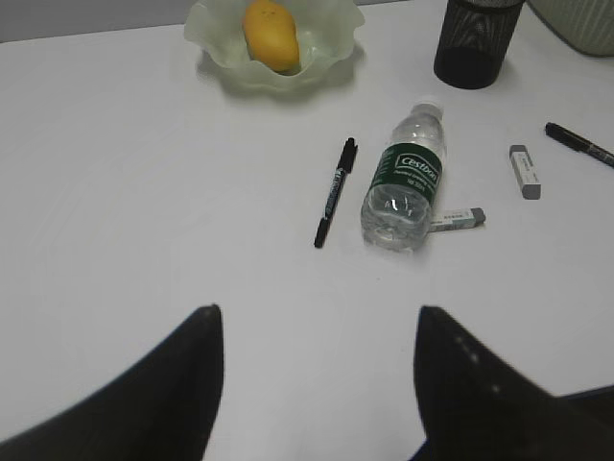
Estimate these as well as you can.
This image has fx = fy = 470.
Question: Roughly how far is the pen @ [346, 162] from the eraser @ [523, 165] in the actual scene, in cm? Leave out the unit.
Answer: 17.4

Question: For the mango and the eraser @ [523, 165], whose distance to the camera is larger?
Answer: mango

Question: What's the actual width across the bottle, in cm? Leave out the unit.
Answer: 5.3

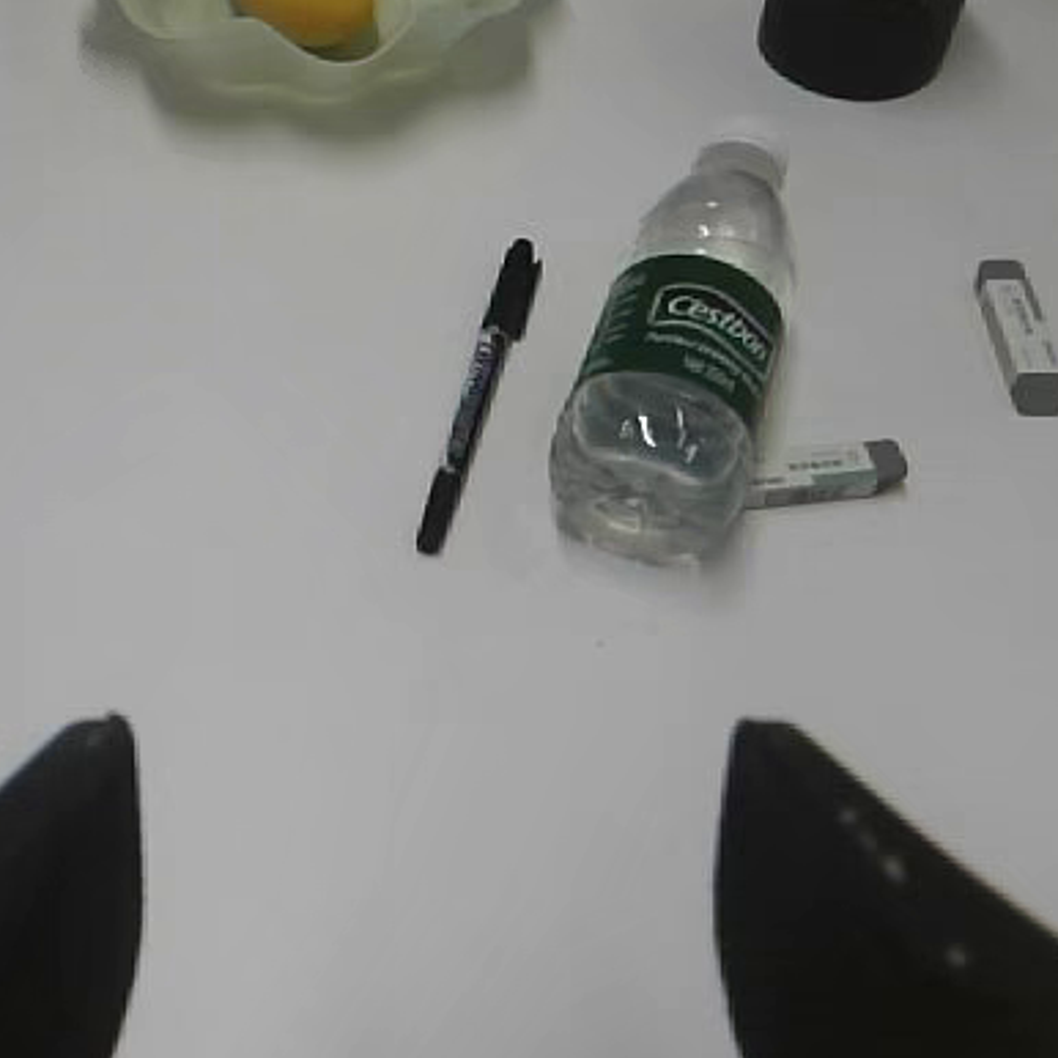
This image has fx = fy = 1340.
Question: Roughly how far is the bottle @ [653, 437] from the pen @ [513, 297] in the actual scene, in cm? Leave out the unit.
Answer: 11.1

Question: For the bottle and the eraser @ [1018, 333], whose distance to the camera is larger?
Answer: eraser

